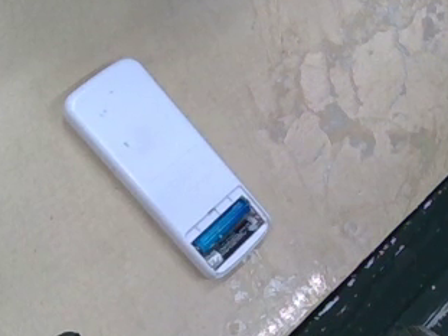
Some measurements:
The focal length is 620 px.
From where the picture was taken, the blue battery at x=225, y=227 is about 37 centimeters away.
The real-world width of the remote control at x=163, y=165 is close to 5 centimeters.
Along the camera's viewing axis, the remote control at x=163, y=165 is 35 centimeters out.
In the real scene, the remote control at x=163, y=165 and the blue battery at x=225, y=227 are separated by 5 centimeters, point to point.
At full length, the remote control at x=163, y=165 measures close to 13 centimeters.
